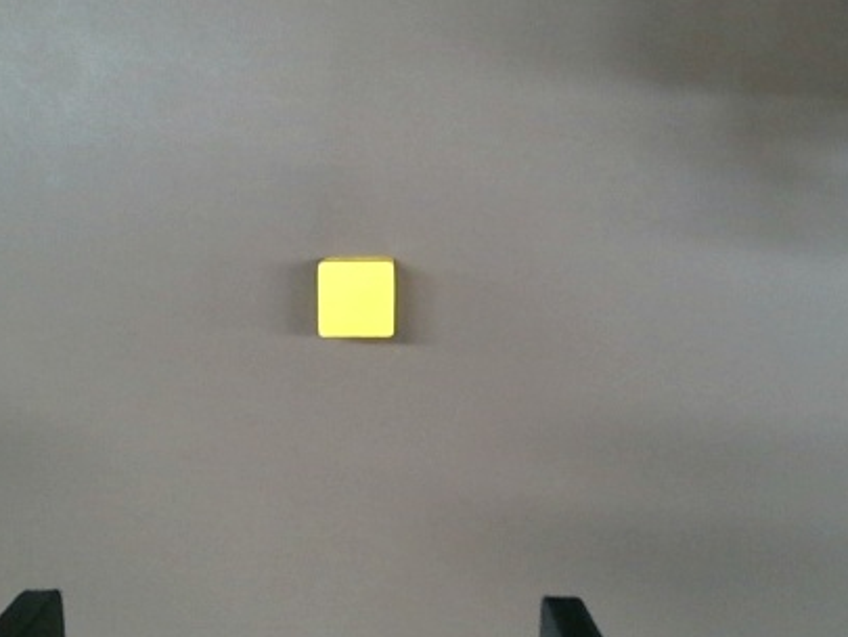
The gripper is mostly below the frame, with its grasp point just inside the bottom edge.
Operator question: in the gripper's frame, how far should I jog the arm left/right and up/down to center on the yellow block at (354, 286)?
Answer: 9 millimetres right; 41 millimetres up.
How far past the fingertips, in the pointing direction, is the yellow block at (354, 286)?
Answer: 367 millimetres.
